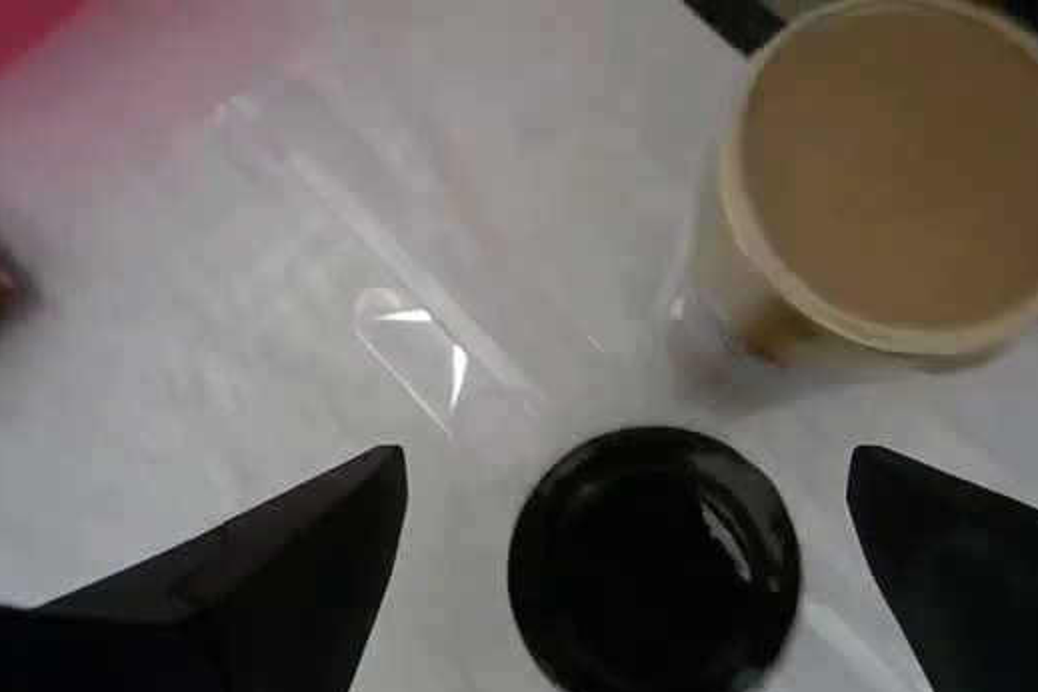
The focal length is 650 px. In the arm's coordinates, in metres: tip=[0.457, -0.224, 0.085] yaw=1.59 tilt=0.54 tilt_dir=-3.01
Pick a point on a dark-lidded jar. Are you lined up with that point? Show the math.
Dark-lidded jar: at (655, 571)
Going straight down, the gripper lands at: (629, 482)
Offset right in the picture: about 0.006 m
Offset up in the picture: about -0.026 m
Picture right, in the arm's axes = (cos(yaw), sin(yaw)) = (cos(1.59), sin(1.59)) = (-0.019, 1.000)
Picture up, in the arm's axes = (-sin(yaw), cos(yaw)) = (-1.000, -0.019)
Move = offset right * picture right + offset up * picture up = 0.006 * (-0.019, 1.000) + (-0.026) * (-1.000, -0.019) = (0.026, 0.006) m
New position = tip + move = (0.457, -0.224) + (0.026, 0.006) = (0.483, -0.218) m
Length of the move = sqrt(0.026^2 + 0.006^2) = 0.027 m
Lined up (within 0.02 m)? 0.027 >= 0.02, so no
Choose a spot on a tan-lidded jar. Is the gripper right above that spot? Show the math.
Tan-lidded jar: at (915, 181)
Going straight down, the gripper lands at: (629, 482)
Offset right in the picture: about 0.043 m
Offset up in the picture: about 0.046 m
Picture right, in the arm's axes = (cos(yaw), sin(yaw)) = (cos(1.59), sin(1.59)) = (-0.019, 1.000)
Picture up, in the arm's axes = (-sin(yaw), cos(yaw)) = (-1.000, -0.019)
Move = offset right * picture right + offset up * picture up = 0.043 * (-0.019, 1.000) + 0.046 * (-1.000, -0.019) = (-0.047, 0.042) m
New position = tip + move = (0.457, -0.224) + (-0.047, 0.042) = (0.410, -0.182) m
Length of the move = sqrt((-0.047)^2 + 0.042^2) = 0.063 m
Lined up (within 0.02 m)? 0.063 >= 0.02, so no
